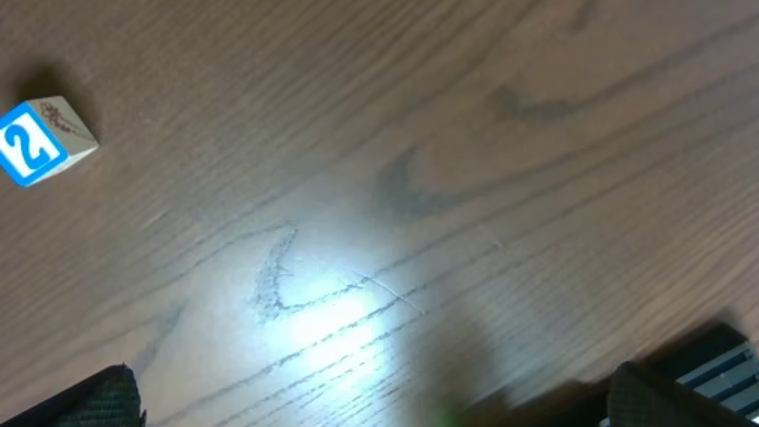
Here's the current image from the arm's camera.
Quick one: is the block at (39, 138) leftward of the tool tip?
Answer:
Yes
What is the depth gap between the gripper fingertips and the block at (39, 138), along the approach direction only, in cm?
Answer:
Around 14.1 cm to go.
